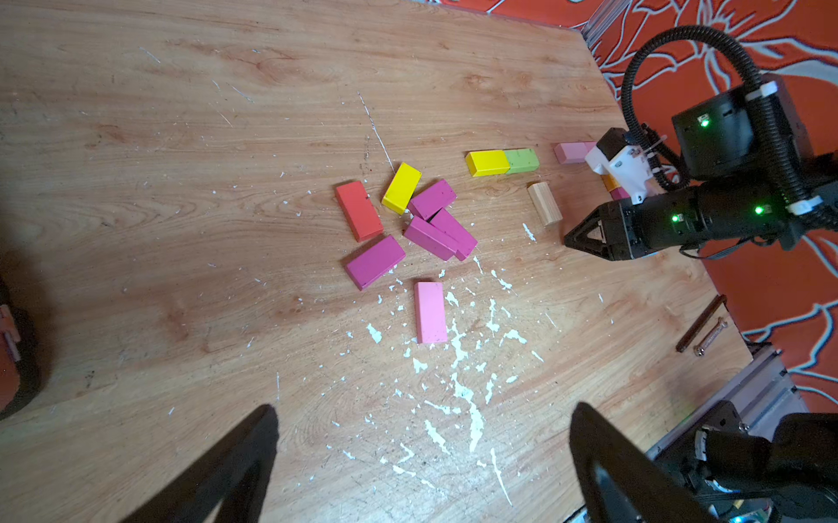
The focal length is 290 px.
Before grasping the green block at <522, 158>, what lateral and vertical alignment move is needed (centimetres)? A rough figure will do.
Adjust 15cm to the right and 1cm up.
how much do we shift the wrist sideways to center the fingers on the yellow block at <406, 180>
I need it in centimetres. A rough figure will do.
2cm to the left, more or less.
How far is the green block at <522, 158> beyond where the jaws currently end, along the gripper axis (centimetres)? A rough figure will do.
39cm along the approach axis.
Would you say the bare wood block at <539, 189> is less than 80cm from the gripper's fingertips? Return a boolean.
true
